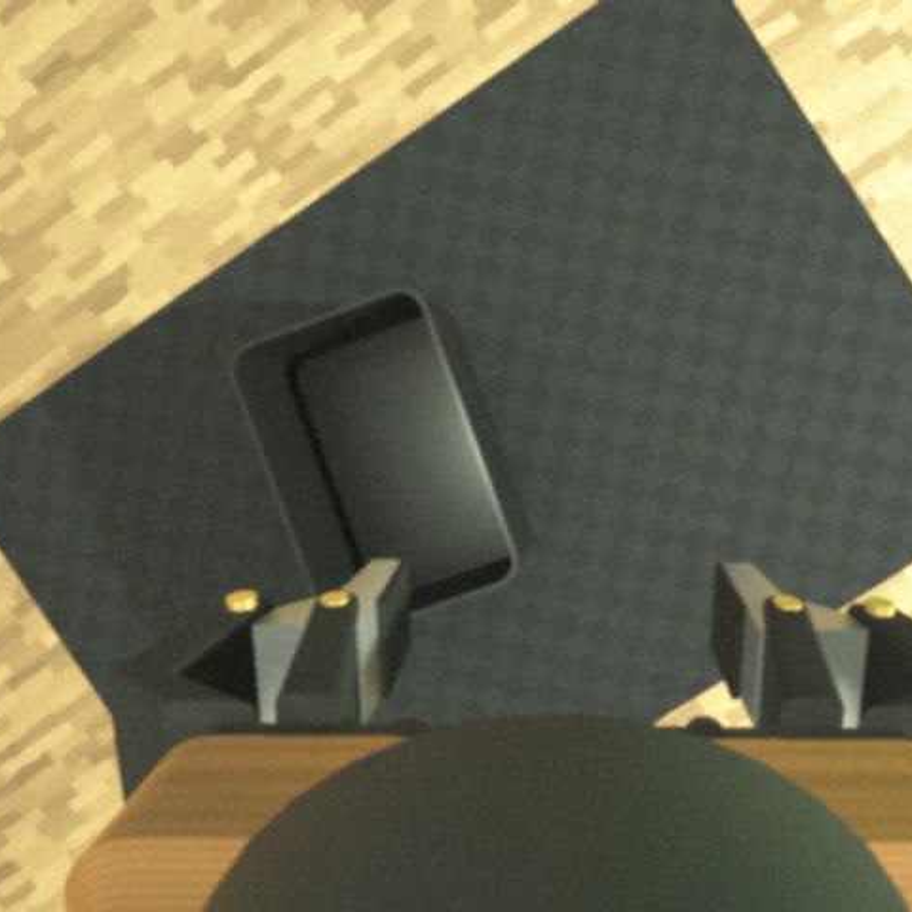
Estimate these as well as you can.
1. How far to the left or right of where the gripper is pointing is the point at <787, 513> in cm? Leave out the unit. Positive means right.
+13.8
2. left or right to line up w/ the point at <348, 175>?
left
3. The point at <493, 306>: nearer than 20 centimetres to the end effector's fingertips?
nope
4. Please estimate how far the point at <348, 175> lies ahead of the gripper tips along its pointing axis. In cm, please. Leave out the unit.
34.7
